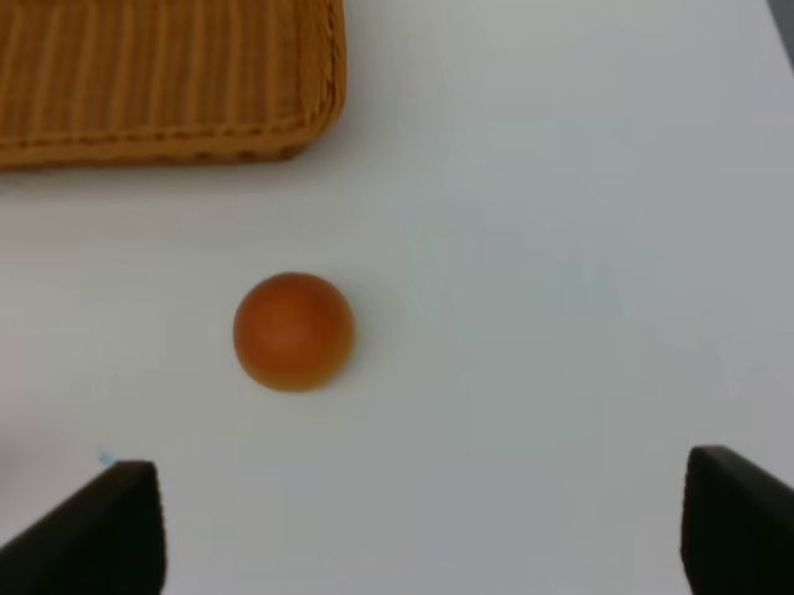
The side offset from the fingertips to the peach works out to 0.05 meters to the left.
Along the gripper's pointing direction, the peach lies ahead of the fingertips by 0.25 meters.
